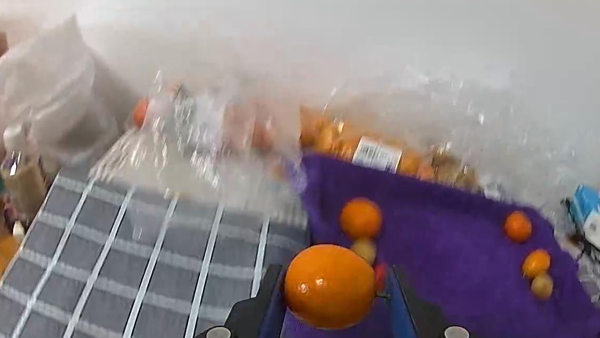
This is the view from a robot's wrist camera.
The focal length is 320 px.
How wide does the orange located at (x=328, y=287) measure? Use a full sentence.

For the orange located at (x=328, y=287), the width is 3.1 cm.

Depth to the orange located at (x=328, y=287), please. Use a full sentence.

Looking through the camera, the orange located at (x=328, y=287) is about 10.1 cm away.

